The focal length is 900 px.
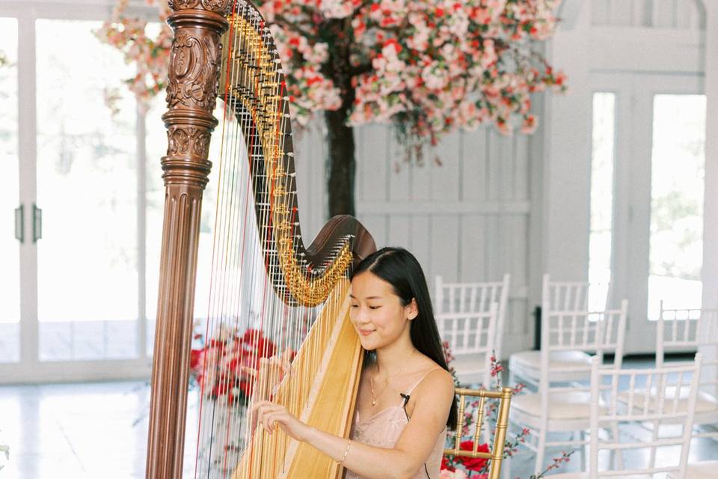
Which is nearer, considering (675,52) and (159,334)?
(159,334)

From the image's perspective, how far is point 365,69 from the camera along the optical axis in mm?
4285

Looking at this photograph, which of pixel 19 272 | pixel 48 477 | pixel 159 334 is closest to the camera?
pixel 159 334

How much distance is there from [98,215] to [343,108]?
2446 mm

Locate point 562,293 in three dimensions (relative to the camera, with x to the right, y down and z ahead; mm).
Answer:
(1508, 401, 6652)

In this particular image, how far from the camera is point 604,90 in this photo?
6.75 meters

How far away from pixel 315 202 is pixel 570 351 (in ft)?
7.16

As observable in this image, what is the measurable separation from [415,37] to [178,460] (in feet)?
10.1

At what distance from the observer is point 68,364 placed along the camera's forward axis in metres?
6.05

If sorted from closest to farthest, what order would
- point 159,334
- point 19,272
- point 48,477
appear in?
point 159,334, point 48,477, point 19,272

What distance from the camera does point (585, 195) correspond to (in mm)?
6582

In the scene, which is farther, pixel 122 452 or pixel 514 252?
pixel 514 252

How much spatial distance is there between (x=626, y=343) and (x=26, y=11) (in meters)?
4.90

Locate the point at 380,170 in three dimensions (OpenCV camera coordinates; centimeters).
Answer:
(15, -50, 644)

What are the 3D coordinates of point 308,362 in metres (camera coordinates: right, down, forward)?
(-0.12, 0.28, 2.05)

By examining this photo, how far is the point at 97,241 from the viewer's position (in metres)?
6.11

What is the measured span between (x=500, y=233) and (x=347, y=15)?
10.4ft

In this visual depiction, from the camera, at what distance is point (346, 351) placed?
2.10 m

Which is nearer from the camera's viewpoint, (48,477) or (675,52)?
(48,477)

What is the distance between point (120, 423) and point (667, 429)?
304 centimetres

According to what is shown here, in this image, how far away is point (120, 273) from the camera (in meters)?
6.15

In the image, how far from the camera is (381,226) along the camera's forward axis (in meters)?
6.46

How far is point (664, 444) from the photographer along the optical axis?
109 inches
